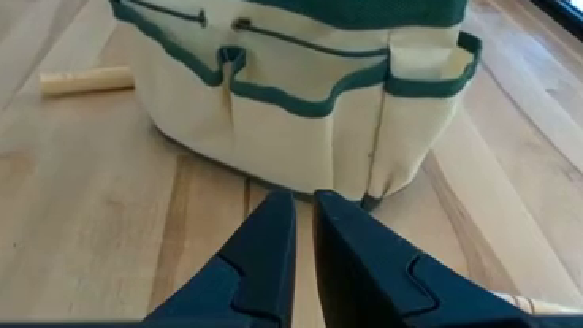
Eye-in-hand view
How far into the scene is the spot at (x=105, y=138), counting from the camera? Roughly 0.339 m.
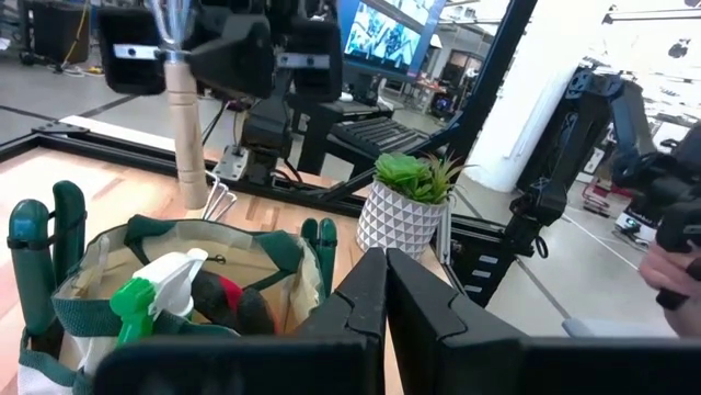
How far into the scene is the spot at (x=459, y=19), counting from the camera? Roughly 4.515 m.
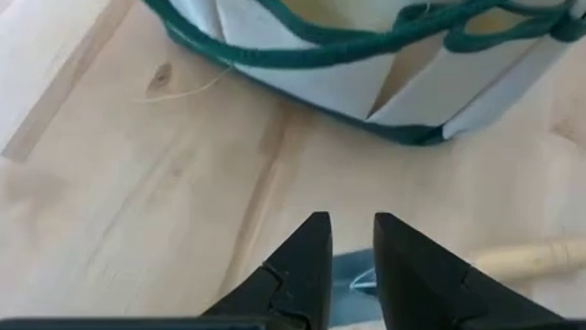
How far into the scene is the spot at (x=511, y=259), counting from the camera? Roughly 0.199 m.
